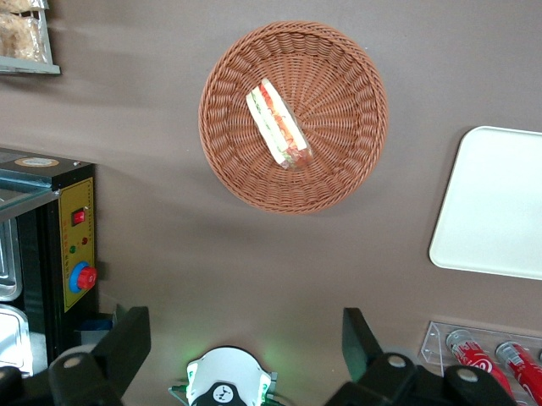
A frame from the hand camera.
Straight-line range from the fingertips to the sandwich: 34.9 cm.
